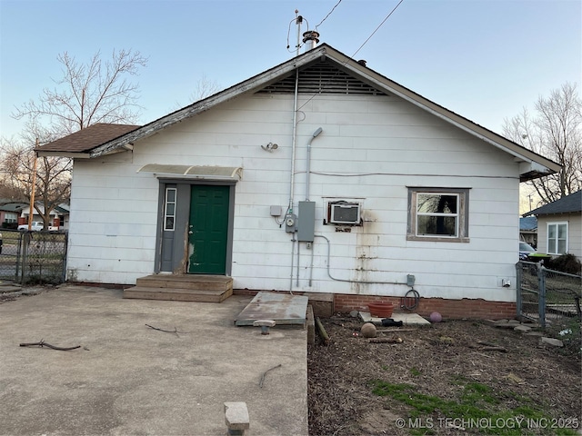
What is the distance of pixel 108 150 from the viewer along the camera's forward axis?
25.3ft

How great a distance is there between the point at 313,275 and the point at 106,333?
4.31 metres

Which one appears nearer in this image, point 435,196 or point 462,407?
point 462,407

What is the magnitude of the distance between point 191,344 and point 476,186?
648cm

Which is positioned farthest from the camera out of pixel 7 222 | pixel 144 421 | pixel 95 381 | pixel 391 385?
pixel 7 222

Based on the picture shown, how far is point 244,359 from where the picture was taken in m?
3.97

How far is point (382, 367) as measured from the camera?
4.89 m

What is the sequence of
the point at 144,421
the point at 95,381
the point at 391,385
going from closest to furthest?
1. the point at 144,421
2. the point at 95,381
3. the point at 391,385

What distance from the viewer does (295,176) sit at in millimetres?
8102

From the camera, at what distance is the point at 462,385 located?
4383 mm

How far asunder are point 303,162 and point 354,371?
15.2 feet

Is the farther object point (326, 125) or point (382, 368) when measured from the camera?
point (326, 125)

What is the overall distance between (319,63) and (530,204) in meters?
49.7

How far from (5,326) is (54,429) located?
10.7ft

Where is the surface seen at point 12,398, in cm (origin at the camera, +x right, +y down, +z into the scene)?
(-215, 139, 292)

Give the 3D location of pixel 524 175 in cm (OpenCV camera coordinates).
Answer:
(485, -88, 785)

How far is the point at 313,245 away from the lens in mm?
8031

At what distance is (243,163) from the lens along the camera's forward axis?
820 centimetres

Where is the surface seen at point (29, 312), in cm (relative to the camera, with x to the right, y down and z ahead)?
(-393, 143, 568)

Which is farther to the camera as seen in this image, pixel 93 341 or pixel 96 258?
pixel 96 258

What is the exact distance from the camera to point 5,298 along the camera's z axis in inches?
279

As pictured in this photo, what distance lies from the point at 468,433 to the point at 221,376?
225cm

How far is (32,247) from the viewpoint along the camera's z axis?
326 inches
